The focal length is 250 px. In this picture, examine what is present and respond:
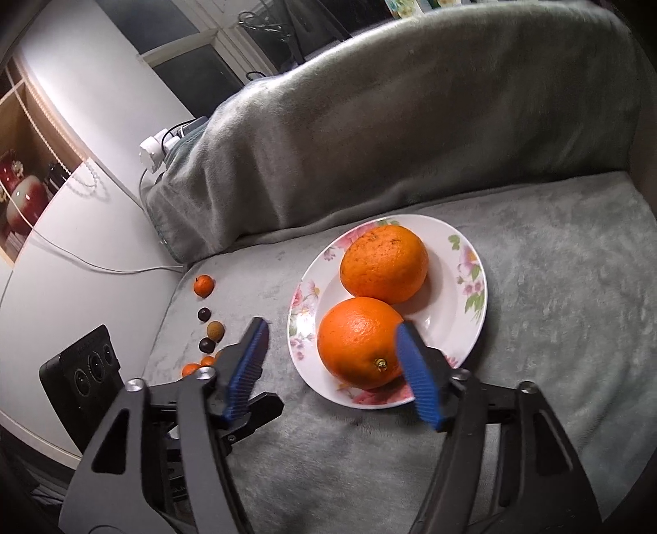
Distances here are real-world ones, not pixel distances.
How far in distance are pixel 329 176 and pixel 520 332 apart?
0.249m

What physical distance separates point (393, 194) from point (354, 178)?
0.052 metres

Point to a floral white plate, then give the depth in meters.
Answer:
(472, 296), 0.162 meters

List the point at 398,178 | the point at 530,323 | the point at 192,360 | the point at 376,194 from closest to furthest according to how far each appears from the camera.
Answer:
the point at 530,323 < the point at 398,178 < the point at 376,194 < the point at 192,360

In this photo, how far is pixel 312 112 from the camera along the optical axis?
22.0cm

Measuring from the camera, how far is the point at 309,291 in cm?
25.6

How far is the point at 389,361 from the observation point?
0.462 ft

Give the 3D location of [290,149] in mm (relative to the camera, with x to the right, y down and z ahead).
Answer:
(-44, -120, 256)

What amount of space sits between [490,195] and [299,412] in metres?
0.293

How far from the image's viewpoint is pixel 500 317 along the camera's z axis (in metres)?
0.161

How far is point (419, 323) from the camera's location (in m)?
0.194

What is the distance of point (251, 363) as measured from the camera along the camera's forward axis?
8.9cm

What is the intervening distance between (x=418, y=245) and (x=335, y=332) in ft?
0.303

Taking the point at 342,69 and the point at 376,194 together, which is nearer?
the point at 342,69

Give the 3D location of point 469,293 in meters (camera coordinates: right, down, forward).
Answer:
(0.103, 0.026, 0.166)

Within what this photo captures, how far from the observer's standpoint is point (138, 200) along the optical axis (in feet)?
1.484

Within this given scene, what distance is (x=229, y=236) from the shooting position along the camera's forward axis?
42.1 cm

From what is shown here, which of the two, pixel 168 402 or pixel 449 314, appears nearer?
pixel 168 402
